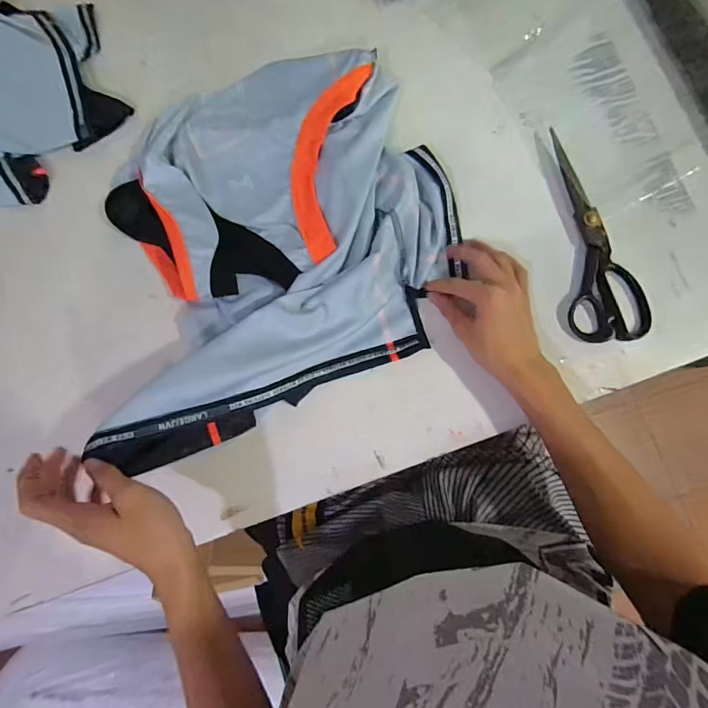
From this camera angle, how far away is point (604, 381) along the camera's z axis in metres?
0.41

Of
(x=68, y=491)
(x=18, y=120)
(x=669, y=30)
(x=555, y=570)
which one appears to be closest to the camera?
(x=68, y=491)

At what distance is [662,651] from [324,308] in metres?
0.36

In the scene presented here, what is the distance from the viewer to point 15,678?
1.05 meters

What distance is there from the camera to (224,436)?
417 mm

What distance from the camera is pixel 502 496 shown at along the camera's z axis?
0.44 meters

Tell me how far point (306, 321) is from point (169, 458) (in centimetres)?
19.2

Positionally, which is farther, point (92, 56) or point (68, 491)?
point (92, 56)

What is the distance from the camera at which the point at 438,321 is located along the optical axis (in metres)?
0.44

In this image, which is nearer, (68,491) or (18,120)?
(68,491)

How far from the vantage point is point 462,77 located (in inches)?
19.11

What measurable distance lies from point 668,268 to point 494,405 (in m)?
0.24

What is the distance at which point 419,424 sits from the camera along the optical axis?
426mm

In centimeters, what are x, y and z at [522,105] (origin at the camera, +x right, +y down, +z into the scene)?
(20.0, -29.6, 47.6)

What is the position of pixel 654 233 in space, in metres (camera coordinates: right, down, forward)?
(0.325, -0.130, 0.433)

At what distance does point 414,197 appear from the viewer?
44.9 centimetres

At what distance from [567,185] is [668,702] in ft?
1.44

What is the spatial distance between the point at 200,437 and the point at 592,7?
0.66 metres

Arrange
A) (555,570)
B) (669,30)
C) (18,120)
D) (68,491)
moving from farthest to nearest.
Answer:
(18,120) > (669,30) > (555,570) > (68,491)

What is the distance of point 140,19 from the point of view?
54.4 centimetres

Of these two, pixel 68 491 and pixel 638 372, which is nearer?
pixel 68 491

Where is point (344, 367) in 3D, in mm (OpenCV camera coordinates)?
(-11, 14, 440)

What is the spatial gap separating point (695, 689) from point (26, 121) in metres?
0.80
